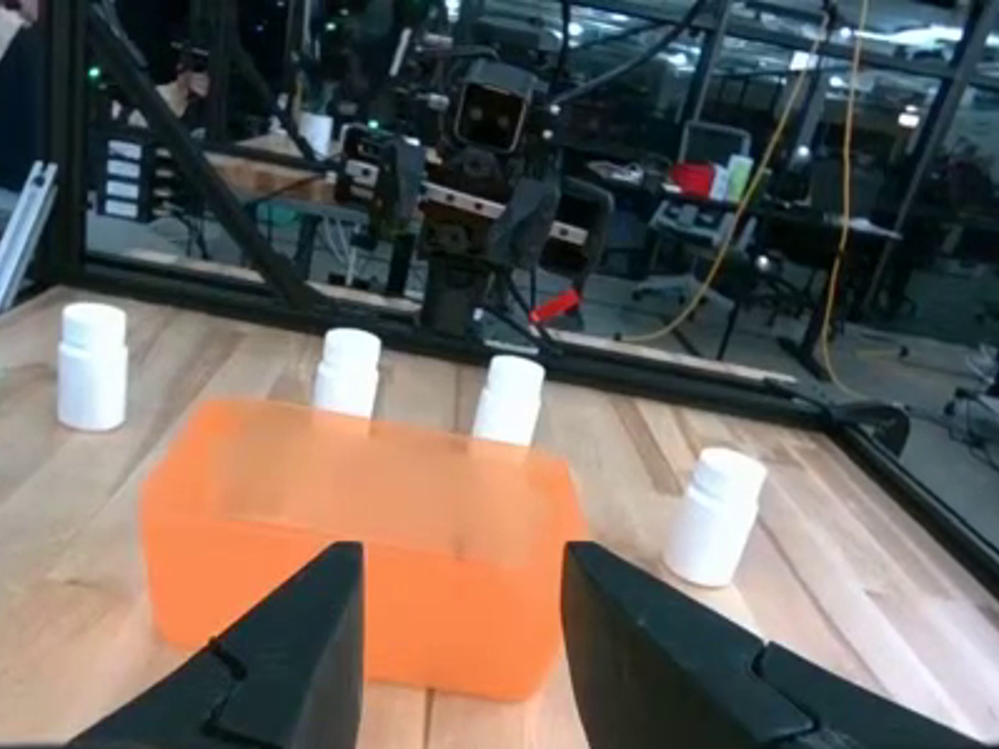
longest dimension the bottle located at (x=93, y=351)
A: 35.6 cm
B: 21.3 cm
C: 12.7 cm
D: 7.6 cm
D
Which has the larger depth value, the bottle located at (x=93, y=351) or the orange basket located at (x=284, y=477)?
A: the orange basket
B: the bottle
B
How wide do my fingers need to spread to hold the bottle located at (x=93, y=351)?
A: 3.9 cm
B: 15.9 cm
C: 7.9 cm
A
